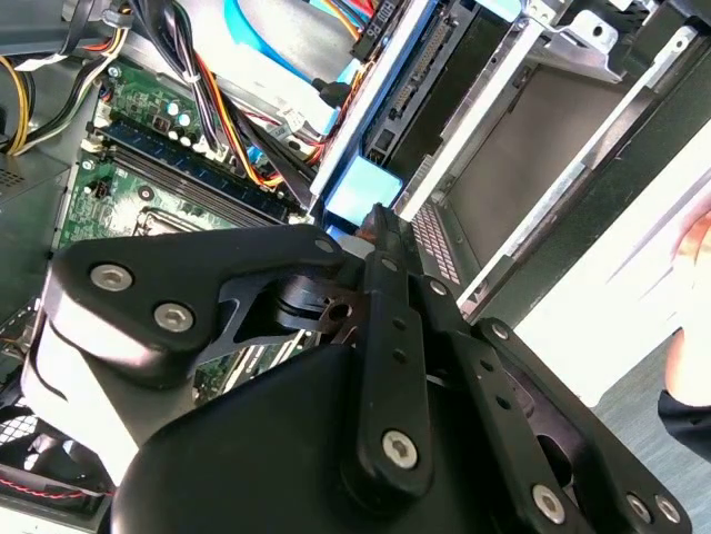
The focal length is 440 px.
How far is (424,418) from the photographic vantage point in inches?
2.81

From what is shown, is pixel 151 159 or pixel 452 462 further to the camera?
pixel 151 159

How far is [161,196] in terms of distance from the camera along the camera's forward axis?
0.332 meters

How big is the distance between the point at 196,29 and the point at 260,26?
43 mm

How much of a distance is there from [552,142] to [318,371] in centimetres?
19.3

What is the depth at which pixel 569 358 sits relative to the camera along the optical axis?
0.425 m

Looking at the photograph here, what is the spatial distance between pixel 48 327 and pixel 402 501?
61 mm

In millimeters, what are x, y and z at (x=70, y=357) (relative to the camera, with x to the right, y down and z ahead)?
(-44, 15, 68)

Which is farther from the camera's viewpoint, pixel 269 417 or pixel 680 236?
pixel 680 236

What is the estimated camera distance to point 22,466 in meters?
0.282

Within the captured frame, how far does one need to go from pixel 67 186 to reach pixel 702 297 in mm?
518

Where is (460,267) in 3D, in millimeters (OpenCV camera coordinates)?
(60, 2, 250)

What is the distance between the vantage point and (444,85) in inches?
6.52

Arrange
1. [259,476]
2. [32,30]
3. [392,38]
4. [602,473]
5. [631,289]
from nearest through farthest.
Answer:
[259,476] < [602,473] < [392,38] < [32,30] < [631,289]

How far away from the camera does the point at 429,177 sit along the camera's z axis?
180mm

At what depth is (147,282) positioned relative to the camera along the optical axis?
0.075 meters

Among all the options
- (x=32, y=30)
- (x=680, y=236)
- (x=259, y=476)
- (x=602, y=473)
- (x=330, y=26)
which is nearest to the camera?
(x=259, y=476)

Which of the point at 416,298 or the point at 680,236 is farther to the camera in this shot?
the point at 680,236

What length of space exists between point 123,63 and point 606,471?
1.107 feet

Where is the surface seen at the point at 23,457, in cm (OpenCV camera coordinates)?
(-22.0, 12.8, 28.9)

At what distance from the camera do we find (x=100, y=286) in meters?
0.069

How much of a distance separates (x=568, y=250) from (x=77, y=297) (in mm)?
166

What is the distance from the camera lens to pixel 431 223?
295mm
